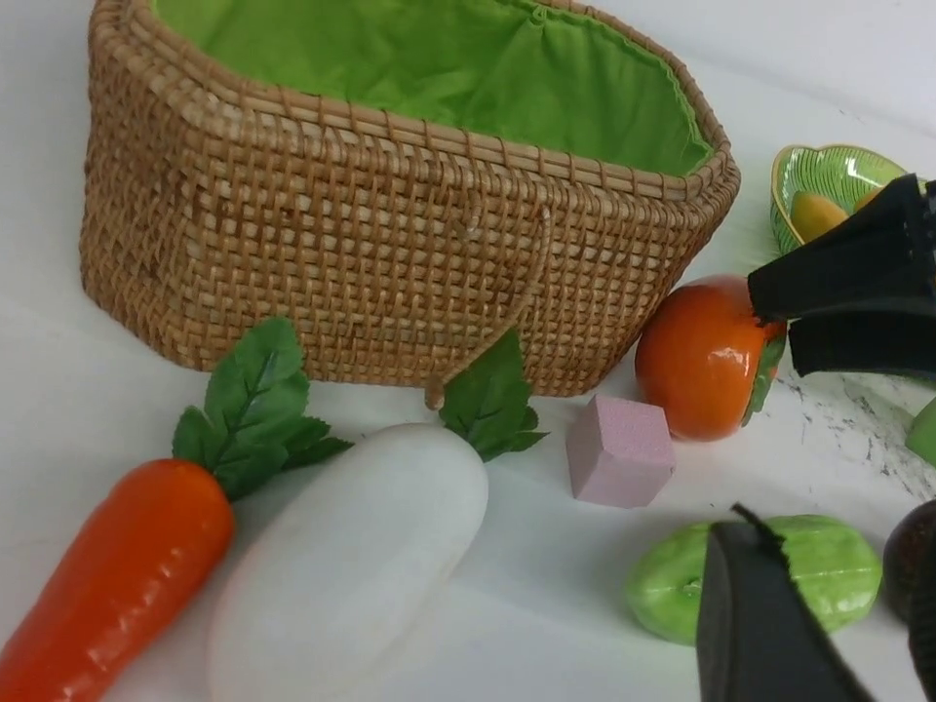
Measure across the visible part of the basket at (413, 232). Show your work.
Actual span: about 26.1 cm
Edge pixels: (85, 190), (732, 201)
Apparent span = sqrt((732 - 85)^2 + (201 - 190)^2) = 647 px
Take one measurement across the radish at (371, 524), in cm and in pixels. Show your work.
Actual span: about 5.6 cm
Edge pixels: (316, 476), (441, 585)
Apparent span = sqrt((441 - 316)^2 + (585 - 476)^2) = 166 px
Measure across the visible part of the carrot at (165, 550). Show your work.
Actual span: about 4.1 cm
Edge pixels: (109, 494), (202, 586)
Apparent span = sqrt((202 - 109)^2 + (586 - 494)^2) = 131 px
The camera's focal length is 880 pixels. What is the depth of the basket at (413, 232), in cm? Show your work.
Distance = focal length * actual span / apparent span = 880 * 26.1 / 647 = 35.5 cm
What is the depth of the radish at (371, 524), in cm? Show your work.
Distance = focal length * actual span / apparent span = 880 * 5.6 / 166 = 29.7 cm
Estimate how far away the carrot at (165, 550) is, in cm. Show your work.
Distance = focal length * actual span / apparent span = 880 * 4.1 / 131 = 27.5 cm
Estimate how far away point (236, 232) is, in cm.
31.4
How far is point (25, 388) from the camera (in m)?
0.325
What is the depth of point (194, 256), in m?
0.319
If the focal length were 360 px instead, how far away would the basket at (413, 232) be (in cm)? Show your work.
Distance = focal length * actual span / apparent span = 360 * 26.1 / 647 = 14.5 cm
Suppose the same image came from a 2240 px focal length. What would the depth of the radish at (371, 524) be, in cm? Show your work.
Distance = focal length * actual span / apparent span = 2240 * 5.6 / 166 = 75.6 cm
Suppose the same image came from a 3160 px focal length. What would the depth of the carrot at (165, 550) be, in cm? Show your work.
Distance = focal length * actual span / apparent span = 3160 * 4.1 / 131 = 98.9 cm
